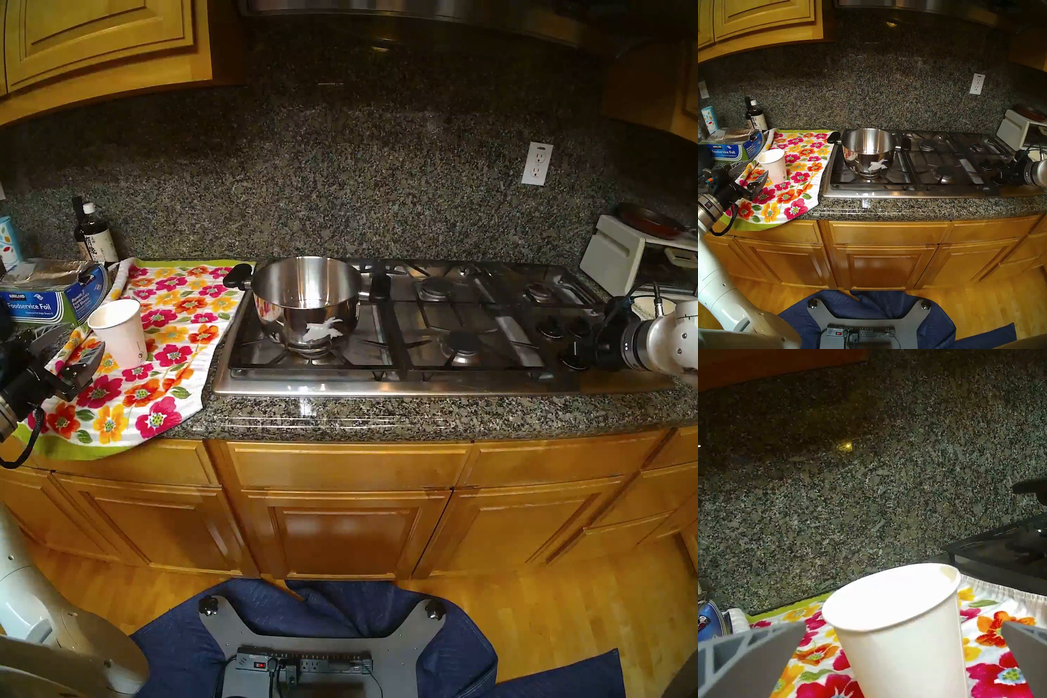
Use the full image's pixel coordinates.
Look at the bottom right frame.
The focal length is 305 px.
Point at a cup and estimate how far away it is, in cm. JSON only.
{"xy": [905, 666], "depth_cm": 15.0}
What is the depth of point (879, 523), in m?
0.67
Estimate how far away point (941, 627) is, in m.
0.15
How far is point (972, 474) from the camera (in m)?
0.73
